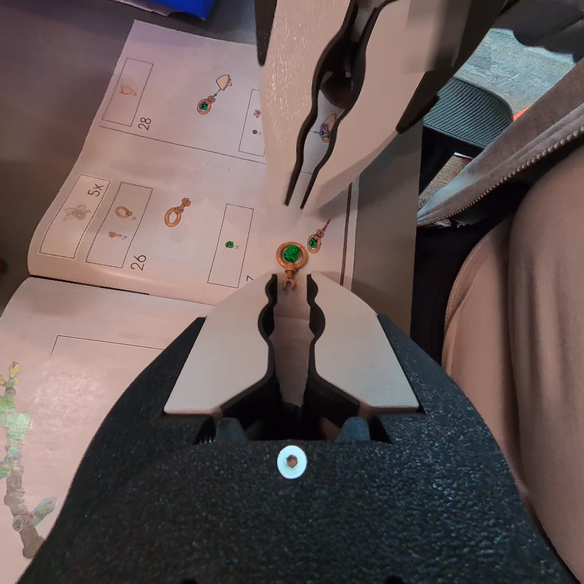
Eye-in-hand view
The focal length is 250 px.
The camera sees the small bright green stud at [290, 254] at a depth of 15 cm.
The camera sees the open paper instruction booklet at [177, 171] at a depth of 16 cm.
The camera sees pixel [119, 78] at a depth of 16 cm.
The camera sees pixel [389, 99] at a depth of 10 cm.
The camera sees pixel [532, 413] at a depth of 14 cm.
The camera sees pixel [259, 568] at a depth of 4 cm.
